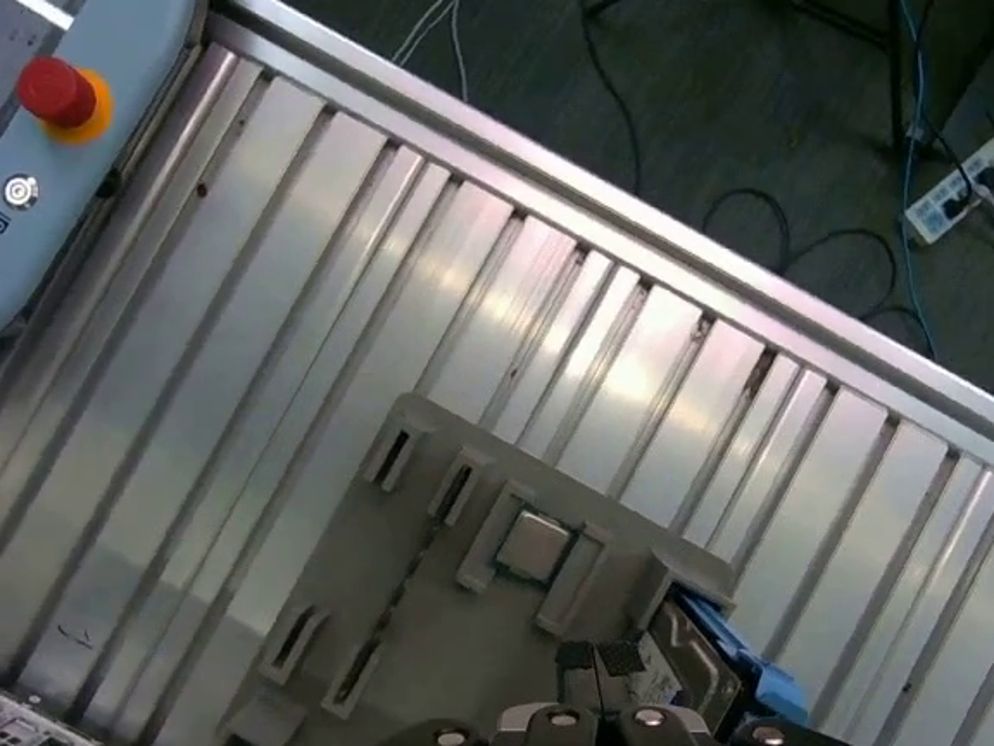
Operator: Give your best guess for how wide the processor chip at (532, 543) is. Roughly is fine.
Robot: approximately 3 cm
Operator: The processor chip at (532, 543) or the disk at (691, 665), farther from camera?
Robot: the processor chip
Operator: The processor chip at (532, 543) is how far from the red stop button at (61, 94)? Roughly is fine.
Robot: approximately 31 cm
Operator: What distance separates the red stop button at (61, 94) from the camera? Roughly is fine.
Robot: approximately 31 cm
